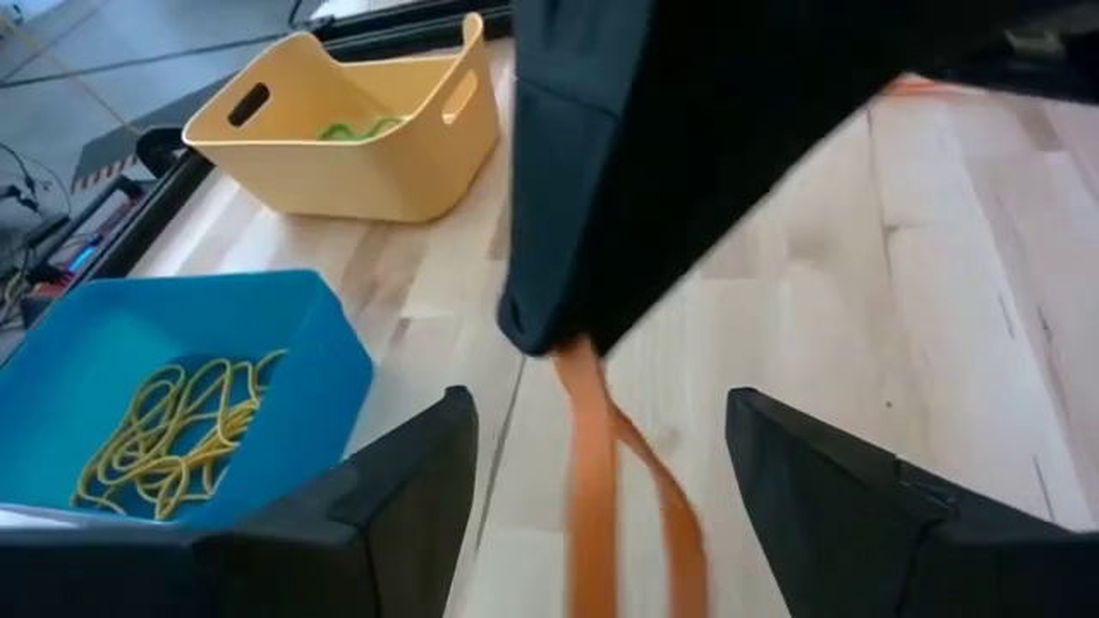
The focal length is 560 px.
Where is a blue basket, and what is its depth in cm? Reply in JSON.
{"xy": [131, 325], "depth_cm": 33.8}
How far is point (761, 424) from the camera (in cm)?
9.1
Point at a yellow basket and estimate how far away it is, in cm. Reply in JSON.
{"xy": [395, 174], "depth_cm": 33.6}
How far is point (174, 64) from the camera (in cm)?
329.9
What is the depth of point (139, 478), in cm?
30.0
